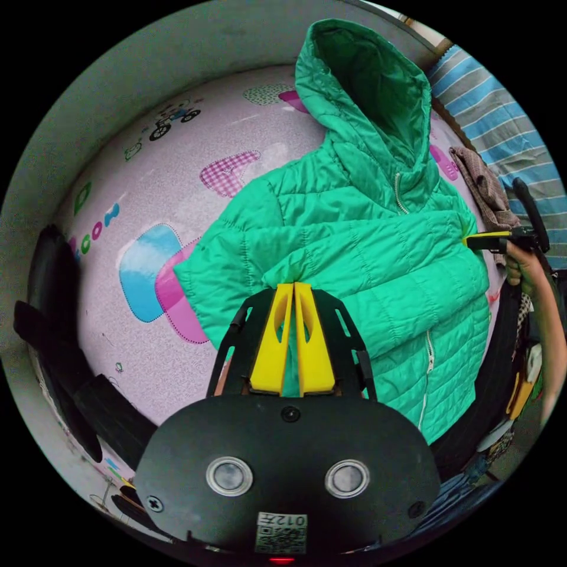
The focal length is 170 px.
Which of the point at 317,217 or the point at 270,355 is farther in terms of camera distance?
the point at 317,217

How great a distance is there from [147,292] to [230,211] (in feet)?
0.532

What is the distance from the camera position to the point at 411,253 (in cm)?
15.8

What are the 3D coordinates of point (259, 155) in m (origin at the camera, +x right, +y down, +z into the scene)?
(-0.041, -0.201, 0.198)

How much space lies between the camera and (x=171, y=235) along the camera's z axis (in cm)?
18.7

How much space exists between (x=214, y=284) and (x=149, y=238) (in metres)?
0.157

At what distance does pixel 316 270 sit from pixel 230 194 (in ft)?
0.512

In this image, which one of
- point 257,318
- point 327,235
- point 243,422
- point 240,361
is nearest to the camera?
point 243,422

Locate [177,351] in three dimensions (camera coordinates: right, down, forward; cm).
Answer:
(-14.8, 8.5, 18.6)

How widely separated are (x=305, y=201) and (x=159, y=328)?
248mm

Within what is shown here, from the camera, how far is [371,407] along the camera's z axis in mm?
46

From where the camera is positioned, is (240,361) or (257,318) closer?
(240,361)

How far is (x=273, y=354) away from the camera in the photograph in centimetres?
7.4

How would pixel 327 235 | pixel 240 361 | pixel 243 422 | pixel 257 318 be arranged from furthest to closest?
pixel 327 235
pixel 257 318
pixel 240 361
pixel 243 422

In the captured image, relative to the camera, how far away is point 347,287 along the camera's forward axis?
0.152 meters

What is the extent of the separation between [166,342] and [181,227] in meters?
0.157

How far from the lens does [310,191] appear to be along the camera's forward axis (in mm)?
175

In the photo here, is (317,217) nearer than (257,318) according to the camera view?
No

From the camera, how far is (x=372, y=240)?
0.160 m

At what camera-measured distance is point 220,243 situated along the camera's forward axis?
144mm

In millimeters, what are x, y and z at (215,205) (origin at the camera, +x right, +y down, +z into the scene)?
(-94, -112, 193)

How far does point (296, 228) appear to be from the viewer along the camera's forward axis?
15.3 centimetres

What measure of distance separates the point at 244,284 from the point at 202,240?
0.072 m
